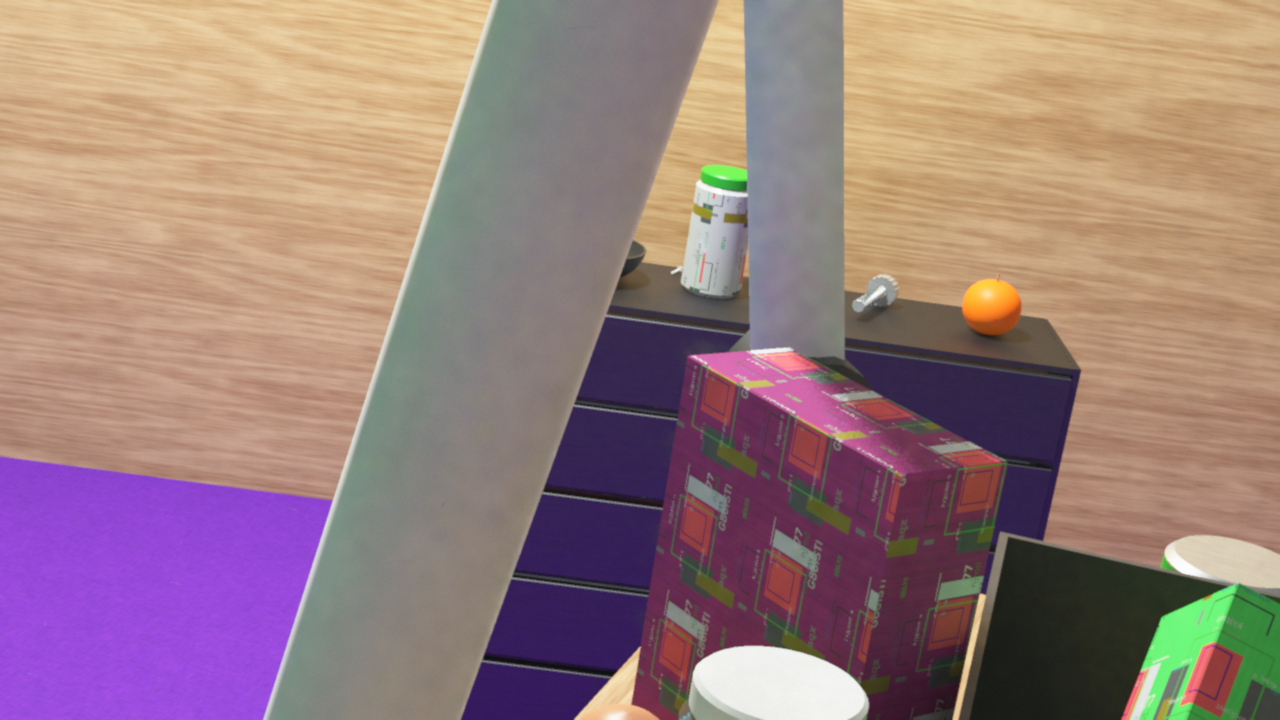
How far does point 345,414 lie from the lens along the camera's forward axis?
10.569ft

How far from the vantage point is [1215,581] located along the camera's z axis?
104.6 cm

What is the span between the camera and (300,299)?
10.381ft

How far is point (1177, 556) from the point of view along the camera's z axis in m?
1.101

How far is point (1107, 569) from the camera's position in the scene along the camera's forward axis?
3.462 ft

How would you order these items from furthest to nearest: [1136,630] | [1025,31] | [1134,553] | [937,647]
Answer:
[1134,553], [1025,31], [1136,630], [937,647]

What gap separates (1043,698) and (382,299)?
2.183 m

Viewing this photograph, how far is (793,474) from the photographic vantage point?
0.943 meters

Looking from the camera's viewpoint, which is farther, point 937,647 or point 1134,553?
point 1134,553

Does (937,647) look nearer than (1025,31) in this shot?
Yes

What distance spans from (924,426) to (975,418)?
61.06 inches

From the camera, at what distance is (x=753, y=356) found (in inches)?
39.93

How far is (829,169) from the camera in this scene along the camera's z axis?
106.9 cm

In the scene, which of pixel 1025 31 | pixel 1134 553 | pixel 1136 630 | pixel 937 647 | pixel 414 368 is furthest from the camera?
pixel 1134 553

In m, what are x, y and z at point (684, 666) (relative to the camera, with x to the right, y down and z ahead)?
(0.022, 0.148, 1.019)

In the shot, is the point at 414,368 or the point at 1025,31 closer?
the point at 414,368

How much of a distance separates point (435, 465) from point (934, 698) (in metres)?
0.451

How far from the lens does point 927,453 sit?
3.008ft

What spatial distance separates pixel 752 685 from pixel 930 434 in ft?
0.600

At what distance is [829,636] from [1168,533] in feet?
8.151

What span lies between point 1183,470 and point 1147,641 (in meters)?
2.281

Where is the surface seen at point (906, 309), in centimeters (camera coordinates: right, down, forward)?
(33.1, -6.3, 261.6)

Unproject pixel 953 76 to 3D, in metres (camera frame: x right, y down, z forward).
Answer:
(0.457, -0.413, 3.070)
